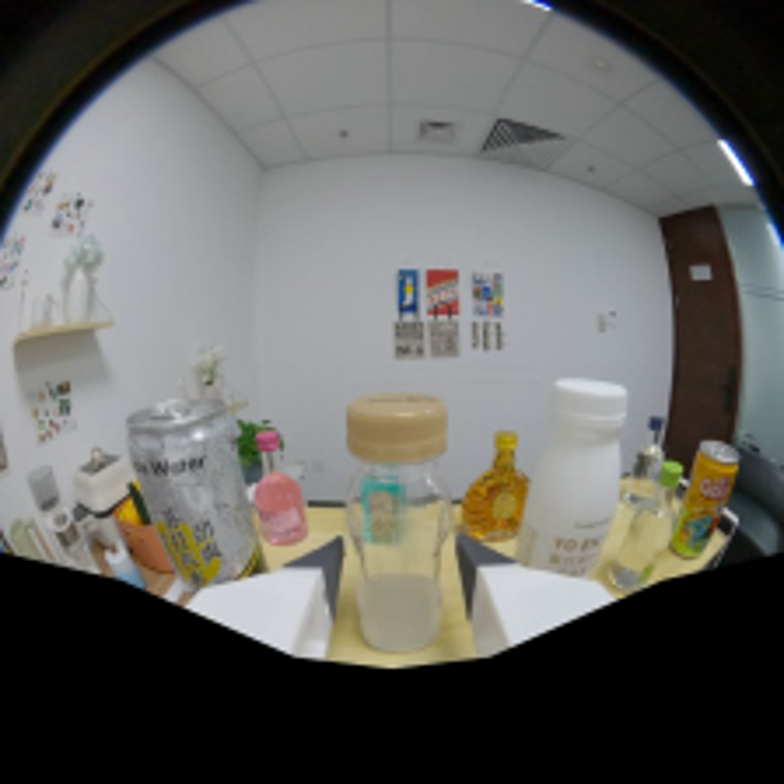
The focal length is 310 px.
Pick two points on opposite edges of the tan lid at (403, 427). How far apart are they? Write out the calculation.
Physical size ≈ 3.5 cm
Edges: (348, 427), (446, 427)
Size in the image = 446 - 348 = 98 px
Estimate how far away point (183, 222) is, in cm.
95.0
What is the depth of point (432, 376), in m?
1.940
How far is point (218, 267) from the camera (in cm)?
134.5
